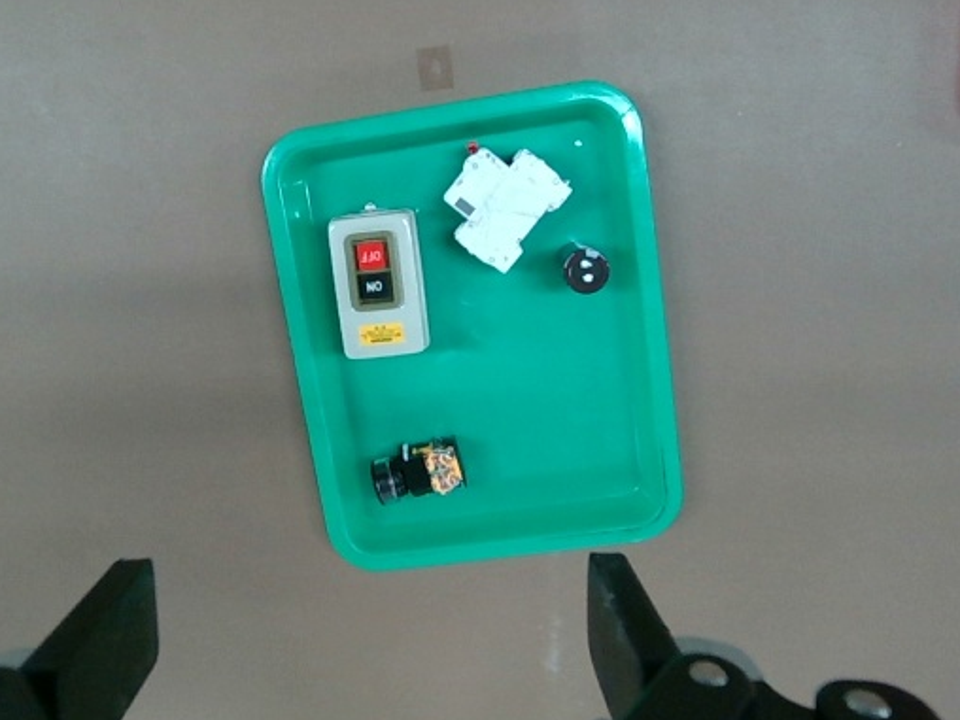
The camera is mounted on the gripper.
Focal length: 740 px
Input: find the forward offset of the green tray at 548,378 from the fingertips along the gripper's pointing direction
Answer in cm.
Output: Approx. 37.9 centimeters
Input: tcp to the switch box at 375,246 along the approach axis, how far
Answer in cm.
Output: Approx. 33.0 centimeters
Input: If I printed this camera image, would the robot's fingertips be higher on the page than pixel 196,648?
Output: Yes
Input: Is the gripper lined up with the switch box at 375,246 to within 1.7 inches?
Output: No
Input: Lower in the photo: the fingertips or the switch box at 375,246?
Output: The fingertips
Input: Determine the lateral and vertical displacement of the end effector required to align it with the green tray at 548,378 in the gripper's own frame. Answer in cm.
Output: Right 10.4 centimeters and down 3.5 centimeters
